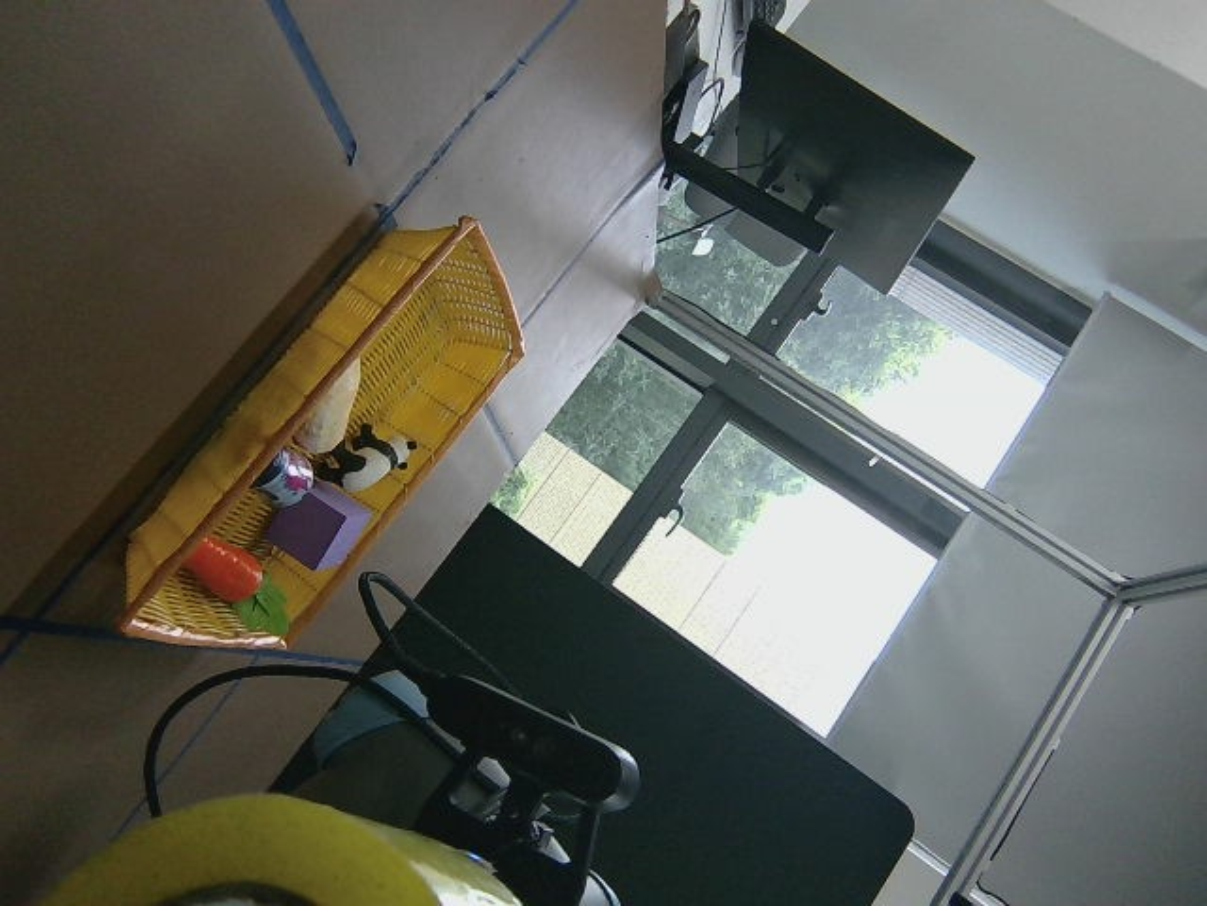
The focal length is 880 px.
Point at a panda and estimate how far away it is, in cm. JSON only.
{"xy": [363, 461], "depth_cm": 83.7}
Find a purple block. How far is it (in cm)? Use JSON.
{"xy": [315, 529], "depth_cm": 80.8}
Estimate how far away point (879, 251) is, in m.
1.336
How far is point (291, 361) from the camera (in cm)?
67.7
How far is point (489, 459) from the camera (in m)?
1.324
